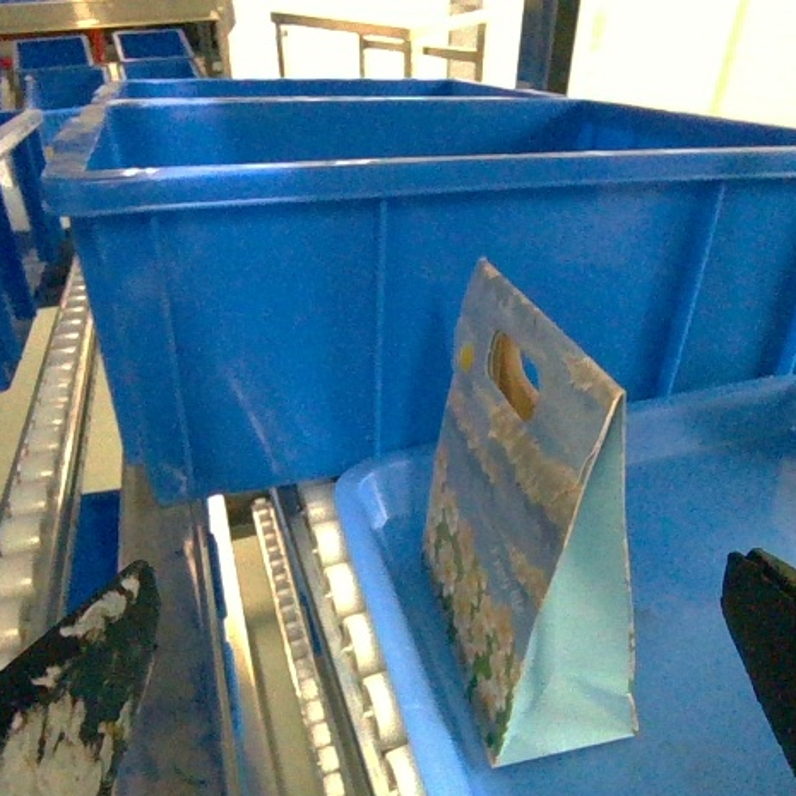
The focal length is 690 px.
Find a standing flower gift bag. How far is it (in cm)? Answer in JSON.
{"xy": [528, 548], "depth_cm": 22.6}
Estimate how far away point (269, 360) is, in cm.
34.1
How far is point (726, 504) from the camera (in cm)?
39.0
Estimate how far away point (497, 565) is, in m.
0.249
